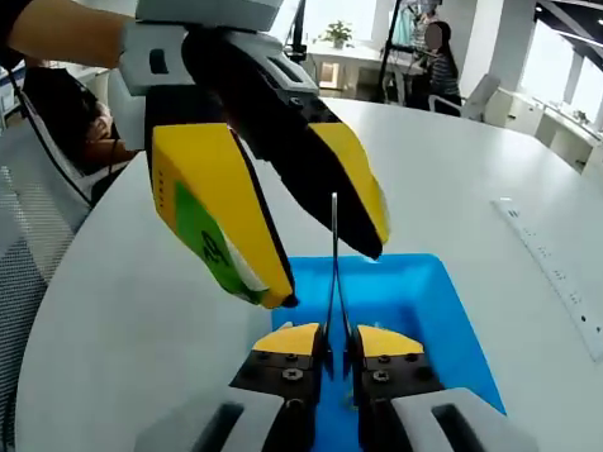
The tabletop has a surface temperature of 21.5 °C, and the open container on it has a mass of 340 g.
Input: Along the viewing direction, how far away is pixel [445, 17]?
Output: Roughly 268.8 centimetres from the viewpoint.
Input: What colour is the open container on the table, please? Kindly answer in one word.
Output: Blue
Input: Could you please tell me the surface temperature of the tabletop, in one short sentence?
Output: The tabletop's surface temperature is 21.5 °C.
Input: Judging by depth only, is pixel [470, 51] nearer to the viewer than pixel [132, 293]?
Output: No
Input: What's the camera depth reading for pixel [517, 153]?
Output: 51.7 centimetres from the camera.
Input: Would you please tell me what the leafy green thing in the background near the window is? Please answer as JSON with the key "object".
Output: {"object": "potted plant"}
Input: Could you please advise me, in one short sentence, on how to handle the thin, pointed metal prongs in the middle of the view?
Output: Please move them slowly and keep the fine tips from striking anything, as they could bend or scratch.
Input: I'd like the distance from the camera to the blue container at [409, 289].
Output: 19.7 centimetres or so.
